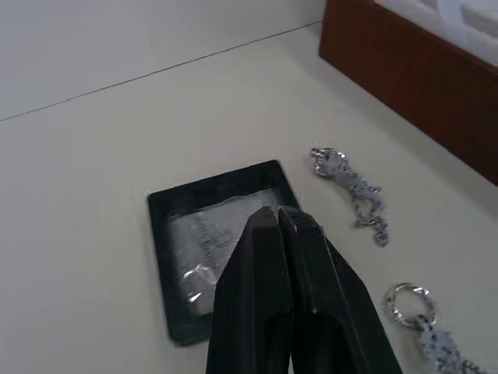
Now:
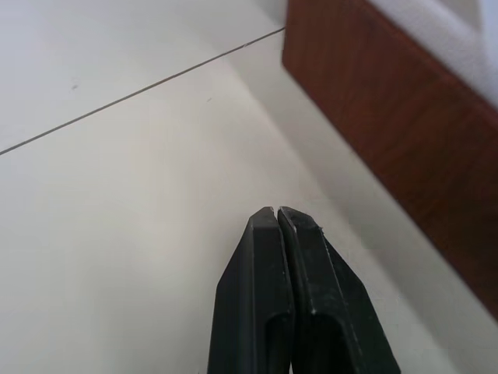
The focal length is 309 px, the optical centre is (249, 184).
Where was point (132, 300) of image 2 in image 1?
[271, 134]
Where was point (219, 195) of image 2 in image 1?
[316, 95]
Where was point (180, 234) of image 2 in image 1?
[295, 110]
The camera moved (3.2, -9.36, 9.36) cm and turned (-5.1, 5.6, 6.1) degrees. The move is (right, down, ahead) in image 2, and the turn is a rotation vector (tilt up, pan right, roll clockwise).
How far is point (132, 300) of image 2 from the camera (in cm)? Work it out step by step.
In image 1: (271, 134)
Lens distortion: small
With the camera's turn undone = (271, 134) rotated by (5.1, -5.6, -6.1) degrees = (234, 105)
Parallax in y = 105 − 300 = -195 px
Pixels from centre = 105 − 184 = -79 px
Depth = (focal length × move down − pixels from centre × move ahead) ÷ parallax = (309 × (-9.36) − (-79) × 9.36) ÷ (-195) = (-2892.24 − (-739.44)) ÷ (-195) = -2152.8 ÷ (-195) = 11.0 cm
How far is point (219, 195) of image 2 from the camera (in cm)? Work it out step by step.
In image 1: (316, 95)
Lens distortion: small
With the camera's turn undone = (316, 95) rotated by (5.1, -5.6, -6.1) degrees = (275, 61)
Parallax in y = 61 − 195 = -134 px
Pixels from centre = 61 − 184 = -123 px
Depth = (focal length × move down − pixels from centre × move ahead) ÷ parallax = (309 × (-9.36) − (-123) × 9.36) ÷ (-134) = (-2892.24 − (-1151.28)) ÷ (-134) = -1740.96 ÷ (-134) = 13.0 cm
